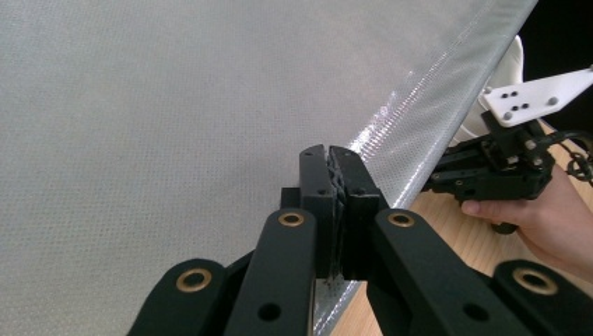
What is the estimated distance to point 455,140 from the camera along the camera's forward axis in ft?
1.25

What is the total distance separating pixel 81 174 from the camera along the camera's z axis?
0.16 meters

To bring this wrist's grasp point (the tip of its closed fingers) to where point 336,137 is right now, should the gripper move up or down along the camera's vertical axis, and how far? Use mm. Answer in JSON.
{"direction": "up", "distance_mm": 22}

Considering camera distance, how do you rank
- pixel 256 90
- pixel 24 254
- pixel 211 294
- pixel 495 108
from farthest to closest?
1. pixel 495 108
2. pixel 256 90
3. pixel 24 254
4. pixel 211 294

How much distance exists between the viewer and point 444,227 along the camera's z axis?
1.135 feet

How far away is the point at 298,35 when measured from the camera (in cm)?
23.2

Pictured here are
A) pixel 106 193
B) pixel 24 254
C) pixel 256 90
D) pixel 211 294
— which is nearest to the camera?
pixel 211 294

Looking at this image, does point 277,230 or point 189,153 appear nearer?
point 277,230

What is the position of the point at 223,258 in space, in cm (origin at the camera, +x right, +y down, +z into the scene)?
(-3.9, 4.8, 16.3)

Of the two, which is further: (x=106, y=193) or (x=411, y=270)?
(x=106, y=193)

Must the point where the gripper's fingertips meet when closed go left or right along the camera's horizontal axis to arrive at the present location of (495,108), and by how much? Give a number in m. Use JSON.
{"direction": "right", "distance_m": 0.159}

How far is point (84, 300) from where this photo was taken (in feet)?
0.42

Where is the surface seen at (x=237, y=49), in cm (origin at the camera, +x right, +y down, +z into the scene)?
(-4.2, -8.4, 21.4)

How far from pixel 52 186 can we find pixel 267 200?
110 mm

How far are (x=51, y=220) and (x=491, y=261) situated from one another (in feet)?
1.31

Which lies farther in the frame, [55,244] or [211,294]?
[55,244]

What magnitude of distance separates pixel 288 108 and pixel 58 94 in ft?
0.45

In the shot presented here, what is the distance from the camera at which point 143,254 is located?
15.1 centimetres

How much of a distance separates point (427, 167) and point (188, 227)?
131 mm

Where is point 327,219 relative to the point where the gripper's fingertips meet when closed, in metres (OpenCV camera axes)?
(-0.001, 0.013, -0.024)

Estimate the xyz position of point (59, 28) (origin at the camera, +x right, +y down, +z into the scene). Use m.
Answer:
(-0.147, -0.087, 0.187)

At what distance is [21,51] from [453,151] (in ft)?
1.18

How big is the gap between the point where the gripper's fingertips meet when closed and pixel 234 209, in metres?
0.08

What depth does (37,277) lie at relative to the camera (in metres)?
0.13

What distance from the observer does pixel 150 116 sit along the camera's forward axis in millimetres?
181

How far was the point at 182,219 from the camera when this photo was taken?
165 mm

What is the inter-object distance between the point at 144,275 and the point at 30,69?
0.14 meters
